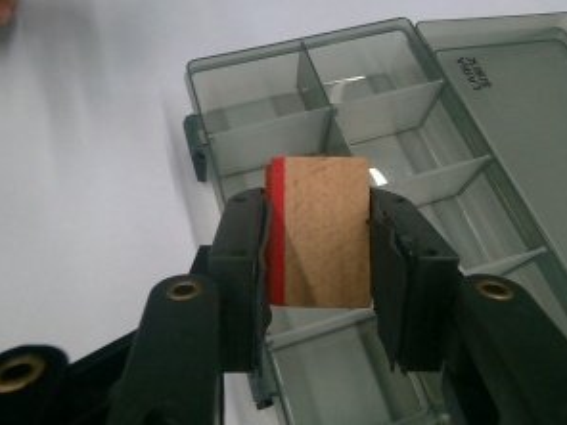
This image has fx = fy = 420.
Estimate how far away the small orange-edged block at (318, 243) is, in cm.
8.5
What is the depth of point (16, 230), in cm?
21.9
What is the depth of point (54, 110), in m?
0.25
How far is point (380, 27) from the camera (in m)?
0.23
